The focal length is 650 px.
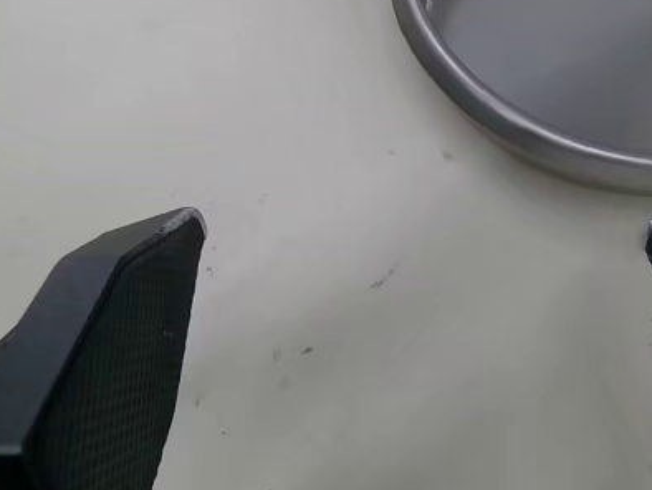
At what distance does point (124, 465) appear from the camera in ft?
0.24

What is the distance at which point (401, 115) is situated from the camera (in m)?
0.16

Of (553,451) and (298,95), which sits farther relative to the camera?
(298,95)

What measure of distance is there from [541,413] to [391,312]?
0.04m

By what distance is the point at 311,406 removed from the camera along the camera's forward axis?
0.14m

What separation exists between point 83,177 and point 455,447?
11.3 cm

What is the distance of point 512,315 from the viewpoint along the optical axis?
0.447 feet

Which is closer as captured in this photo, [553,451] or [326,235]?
[553,451]

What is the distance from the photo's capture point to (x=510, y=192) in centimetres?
14.7

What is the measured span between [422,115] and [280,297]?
2.24 inches

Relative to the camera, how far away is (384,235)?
0.15 meters

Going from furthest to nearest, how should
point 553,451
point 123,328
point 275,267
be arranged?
1. point 275,267
2. point 553,451
3. point 123,328

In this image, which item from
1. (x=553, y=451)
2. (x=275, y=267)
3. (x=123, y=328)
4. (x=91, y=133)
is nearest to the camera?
(x=123, y=328)

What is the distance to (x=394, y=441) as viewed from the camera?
132 mm

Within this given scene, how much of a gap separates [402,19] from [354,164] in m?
0.04

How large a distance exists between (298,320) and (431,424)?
0.04 m

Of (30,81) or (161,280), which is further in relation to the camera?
(30,81)

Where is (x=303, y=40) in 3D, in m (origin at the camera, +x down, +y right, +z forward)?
(-0.056, -0.006, 0.174)

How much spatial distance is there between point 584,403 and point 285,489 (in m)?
0.06

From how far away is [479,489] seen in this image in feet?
0.41

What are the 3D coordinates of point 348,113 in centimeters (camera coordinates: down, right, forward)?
(-3.4, 0.6, 16.3)

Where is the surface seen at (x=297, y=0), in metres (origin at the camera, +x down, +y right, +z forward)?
(-0.069, -0.008, 0.179)

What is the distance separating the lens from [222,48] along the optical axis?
0.584 feet
